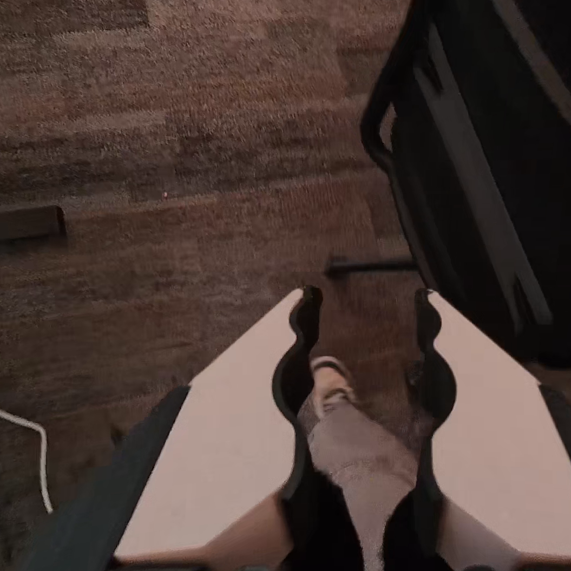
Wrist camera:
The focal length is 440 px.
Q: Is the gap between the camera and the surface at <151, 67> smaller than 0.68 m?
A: No
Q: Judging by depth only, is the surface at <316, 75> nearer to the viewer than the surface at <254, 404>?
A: No
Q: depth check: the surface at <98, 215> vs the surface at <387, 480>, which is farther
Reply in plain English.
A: Of the two, the surface at <98, 215> and the surface at <387, 480>, the farther is the surface at <98, 215>.
